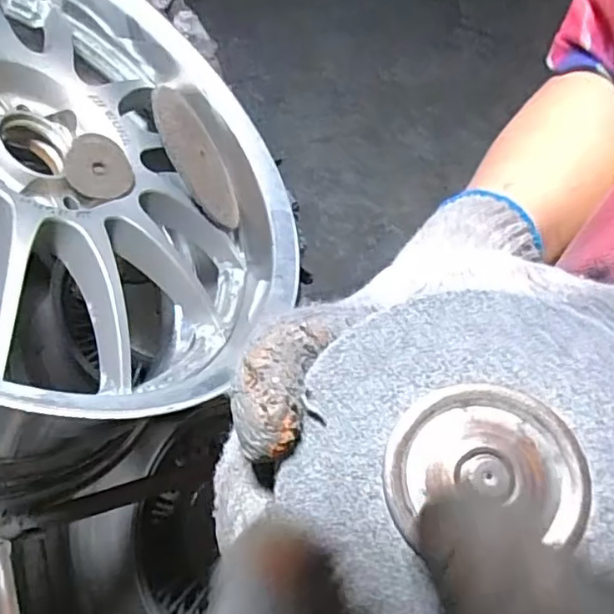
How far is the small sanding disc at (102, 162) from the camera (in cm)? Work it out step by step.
Endpoints: (62, 173), (134, 173)
Physical span ≈ 5.9 cm
Span in pixels = 134 − 62 = 72 px
Focal length ≈ 610 px
Depth = focal length × physical span ÷ span in pixels = 610 × 5.9 ÷ 72 = 50.0 cm
